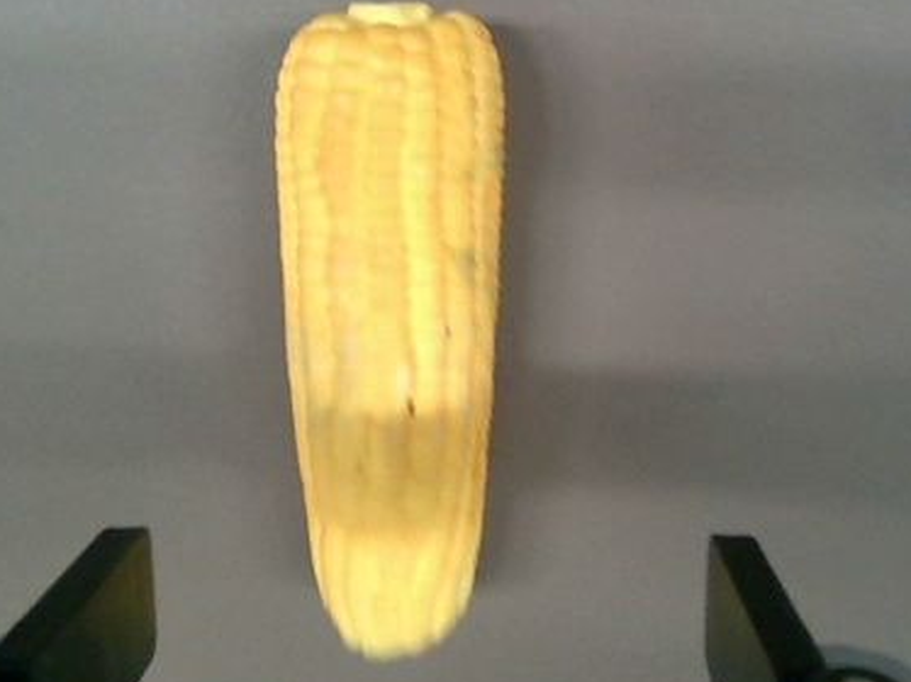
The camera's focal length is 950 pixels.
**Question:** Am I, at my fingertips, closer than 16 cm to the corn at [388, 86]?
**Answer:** Yep.

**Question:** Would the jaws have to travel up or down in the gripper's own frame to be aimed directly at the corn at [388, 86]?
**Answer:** Up.

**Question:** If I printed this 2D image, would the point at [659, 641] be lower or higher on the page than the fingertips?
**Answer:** Lower.

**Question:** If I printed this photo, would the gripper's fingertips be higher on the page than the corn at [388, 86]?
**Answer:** Nope.

